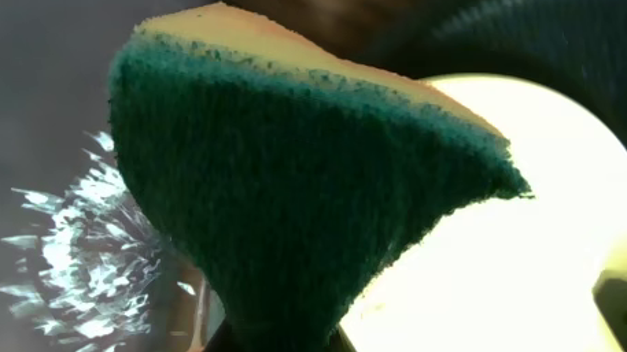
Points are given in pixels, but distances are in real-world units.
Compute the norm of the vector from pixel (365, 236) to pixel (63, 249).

It comes to 17.4cm.

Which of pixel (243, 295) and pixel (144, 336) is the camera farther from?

Pixel (144, 336), by depth.

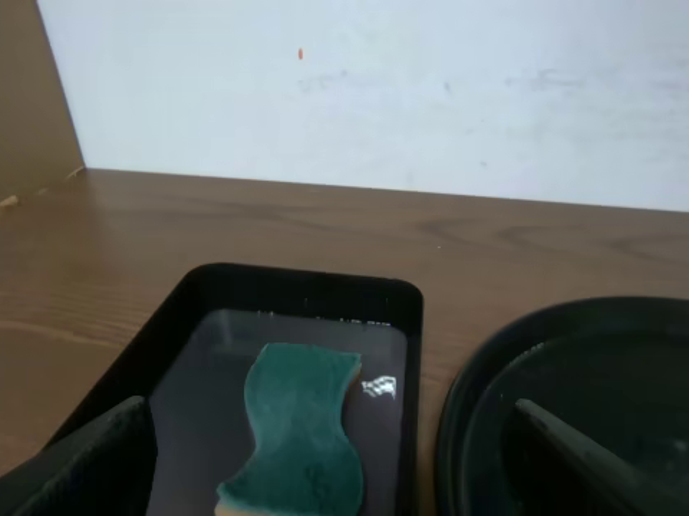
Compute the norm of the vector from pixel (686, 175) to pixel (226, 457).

It comes to 58.1cm.

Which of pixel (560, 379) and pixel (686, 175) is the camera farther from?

Pixel (686, 175), by depth.

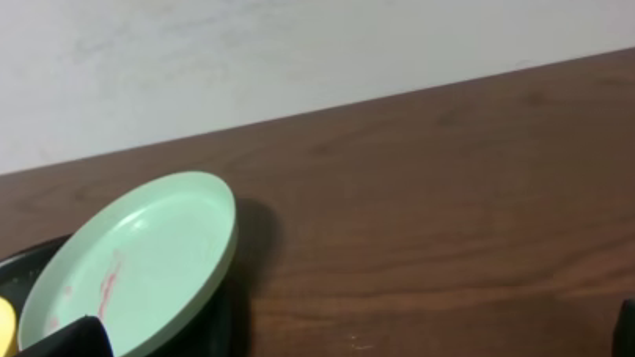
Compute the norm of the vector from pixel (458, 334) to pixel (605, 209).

It comes to 14.8cm.

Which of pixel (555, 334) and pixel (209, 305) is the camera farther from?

Pixel (209, 305), by depth.

